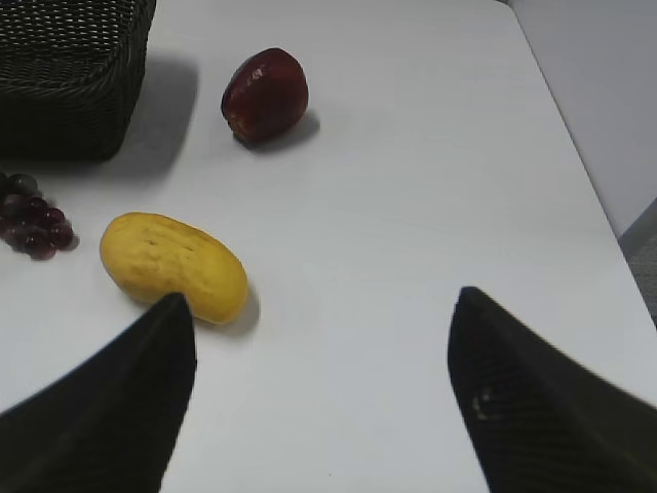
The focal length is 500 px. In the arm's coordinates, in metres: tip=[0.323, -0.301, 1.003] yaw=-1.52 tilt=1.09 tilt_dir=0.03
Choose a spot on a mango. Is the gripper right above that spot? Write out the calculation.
Mango: pixel (171, 266)
Where the gripper would land: below the image
Error right in the image ≈ -0.092 m
Error up in the image ≈ 0.137 m
Image right, in the arm's axes = (cos(yaw), sin(yaw)) = (cos(-1.52), sin(-1.52)) = (0.051, -0.999)
Image up, in the arm's axes = (-sin(yaw), cos(yaw)) = (0.999, 0.051)
Move = error right × image right + error up × image up = -0.092 × (0.051, -0.999) + 0.137 × (0.999, 0.051) = (0.132, 0.099) m
Target = tip + move = (0.323, -0.301) + (0.132, 0.099) = (0.455, -0.202) m
Distance to move = √(0.132² + 0.099²) = 0.165 m
Lined up (within 0.02 m)? 0.165 ≥ 0.02, so no
